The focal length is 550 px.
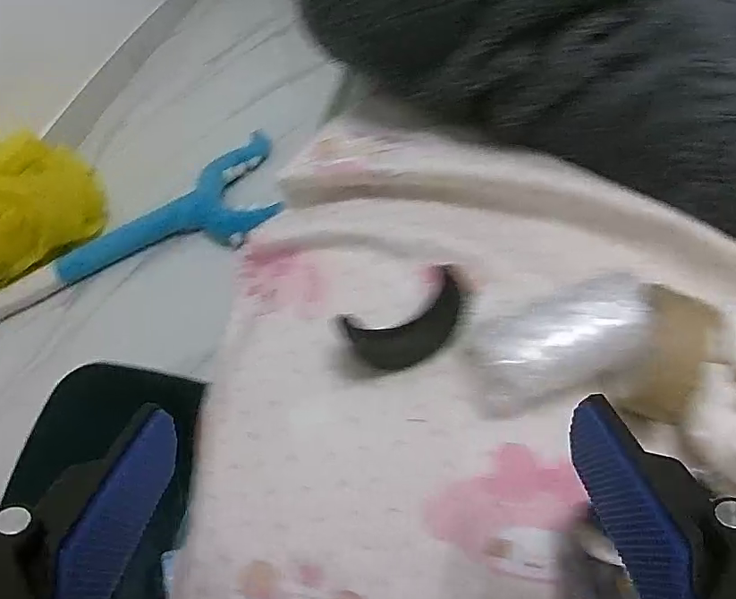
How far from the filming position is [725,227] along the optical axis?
0.22 metres

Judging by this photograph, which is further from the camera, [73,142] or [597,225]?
[73,142]

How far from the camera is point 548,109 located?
24.2 centimetres

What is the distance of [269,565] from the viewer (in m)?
0.17

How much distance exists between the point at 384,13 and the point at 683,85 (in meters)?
0.15

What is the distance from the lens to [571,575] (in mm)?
152

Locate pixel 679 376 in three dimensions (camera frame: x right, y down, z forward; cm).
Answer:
(10.0, 2.7, 15.7)

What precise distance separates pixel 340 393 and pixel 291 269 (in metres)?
0.08

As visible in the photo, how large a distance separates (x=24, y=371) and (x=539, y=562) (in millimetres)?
915

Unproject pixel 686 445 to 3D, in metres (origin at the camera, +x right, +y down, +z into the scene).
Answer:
(0.115, 0.056, 0.172)

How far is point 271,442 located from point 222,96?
3.826ft

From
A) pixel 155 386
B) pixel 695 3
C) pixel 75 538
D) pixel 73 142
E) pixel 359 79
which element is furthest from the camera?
pixel 73 142

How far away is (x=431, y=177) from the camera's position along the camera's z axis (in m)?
0.26

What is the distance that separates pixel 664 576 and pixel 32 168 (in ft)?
3.70

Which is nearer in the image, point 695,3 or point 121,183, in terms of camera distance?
point 695,3

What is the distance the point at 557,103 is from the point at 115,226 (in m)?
0.94

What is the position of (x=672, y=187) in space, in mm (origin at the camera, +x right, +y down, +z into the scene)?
(144, -50, 227)

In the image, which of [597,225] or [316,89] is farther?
[316,89]

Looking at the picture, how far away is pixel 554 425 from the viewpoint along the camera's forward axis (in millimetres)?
186

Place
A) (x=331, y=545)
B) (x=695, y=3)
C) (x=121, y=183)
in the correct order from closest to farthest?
(x=331, y=545)
(x=695, y=3)
(x=121, y=183)

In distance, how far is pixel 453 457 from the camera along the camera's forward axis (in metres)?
0.18

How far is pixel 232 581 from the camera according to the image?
0.574 ft

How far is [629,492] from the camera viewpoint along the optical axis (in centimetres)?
8.3
